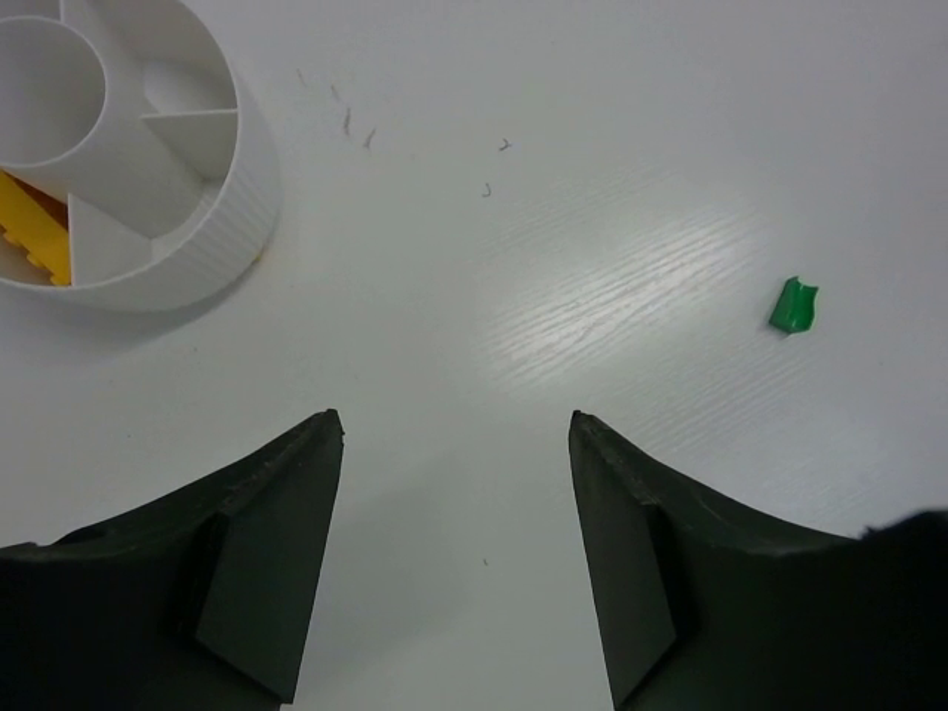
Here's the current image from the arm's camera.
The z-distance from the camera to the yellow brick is 27.8cm.
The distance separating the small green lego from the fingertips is 28.5cm.
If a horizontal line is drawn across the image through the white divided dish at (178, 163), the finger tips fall below it.
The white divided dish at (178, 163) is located 22.6cm from the end effector's fingertips.
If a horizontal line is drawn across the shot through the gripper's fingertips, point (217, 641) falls below it.
